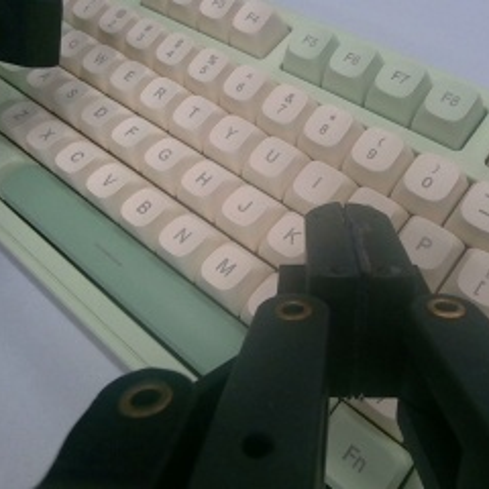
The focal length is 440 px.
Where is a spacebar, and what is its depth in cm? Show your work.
Position in the image: (176, 310)
Endpoints: (101, 287), (138, 243)
Size in pixels = √((138 - 101)² + (287 - 243)²) = 57 px
Actual size ≈ 1.7 cm
Depth = focal length · actual size / size in pixels = 440 · 1.7 / 57 = 13.1 cm
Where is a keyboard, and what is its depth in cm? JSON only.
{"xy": [139, 161], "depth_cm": 15.5}
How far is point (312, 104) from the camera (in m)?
0.150
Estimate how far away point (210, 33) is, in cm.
18.0
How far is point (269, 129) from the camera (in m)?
0.153
